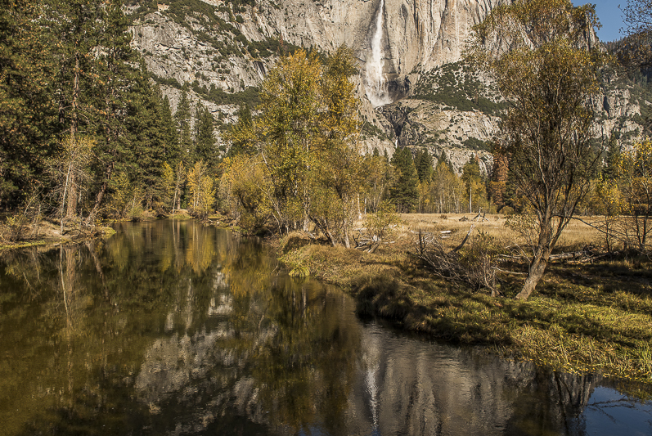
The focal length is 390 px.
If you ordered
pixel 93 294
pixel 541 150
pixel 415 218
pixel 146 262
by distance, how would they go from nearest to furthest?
pixel 541 150
pixel 93 294
pixel 146 262
pixel 415 218

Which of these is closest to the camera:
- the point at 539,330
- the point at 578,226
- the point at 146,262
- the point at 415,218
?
the point at 539,330

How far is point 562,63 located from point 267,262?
69.0 ft

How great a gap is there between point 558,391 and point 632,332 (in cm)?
341

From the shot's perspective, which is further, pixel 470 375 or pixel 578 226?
pixel 578 226

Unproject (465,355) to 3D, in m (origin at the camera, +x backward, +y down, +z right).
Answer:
(-11.21, 3.87, 3.96)

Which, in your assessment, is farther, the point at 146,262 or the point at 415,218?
the point at 415,218

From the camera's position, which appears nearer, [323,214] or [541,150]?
[541,150]

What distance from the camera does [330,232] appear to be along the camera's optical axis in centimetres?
2737

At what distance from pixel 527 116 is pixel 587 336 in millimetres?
7344

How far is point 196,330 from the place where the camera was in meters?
13.4

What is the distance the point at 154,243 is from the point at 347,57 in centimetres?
2358

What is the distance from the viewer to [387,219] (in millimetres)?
23833

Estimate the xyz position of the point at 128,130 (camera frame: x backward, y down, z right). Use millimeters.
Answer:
(-60041, -13605, -30571)

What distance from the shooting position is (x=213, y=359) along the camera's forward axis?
36.4 ft

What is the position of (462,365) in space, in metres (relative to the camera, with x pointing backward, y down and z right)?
(-10.56, 3.90, 3.64)

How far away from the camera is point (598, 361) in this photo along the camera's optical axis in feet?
32.7

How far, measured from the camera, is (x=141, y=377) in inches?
387

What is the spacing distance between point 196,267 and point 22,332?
41.1 feet

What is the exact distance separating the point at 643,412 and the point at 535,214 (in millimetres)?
8137

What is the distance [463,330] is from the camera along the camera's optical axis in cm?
1232

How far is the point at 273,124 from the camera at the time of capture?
2898 centimetres

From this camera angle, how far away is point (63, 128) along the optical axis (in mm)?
36680
